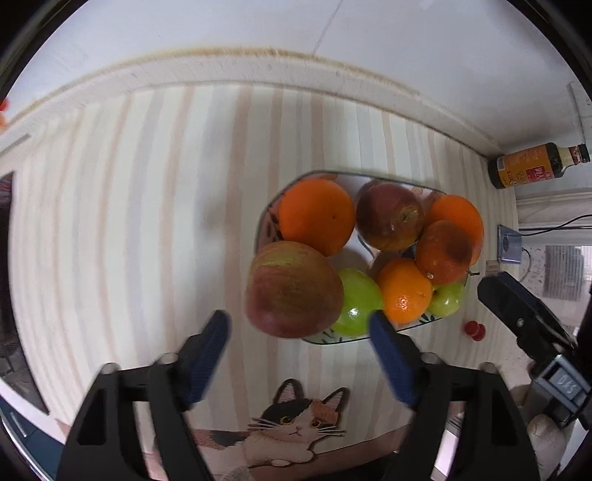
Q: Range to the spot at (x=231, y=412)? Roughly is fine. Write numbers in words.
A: Twenty centimetres
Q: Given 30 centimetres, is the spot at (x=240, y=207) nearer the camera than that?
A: Yes
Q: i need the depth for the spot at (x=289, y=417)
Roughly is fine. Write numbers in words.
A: Twenty-one centimetres
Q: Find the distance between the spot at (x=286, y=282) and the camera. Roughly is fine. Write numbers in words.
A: Twelve centimetres
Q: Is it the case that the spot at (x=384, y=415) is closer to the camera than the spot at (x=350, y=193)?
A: No
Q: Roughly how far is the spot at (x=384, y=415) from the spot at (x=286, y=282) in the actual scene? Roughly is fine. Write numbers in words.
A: Twenty-nine centimetres
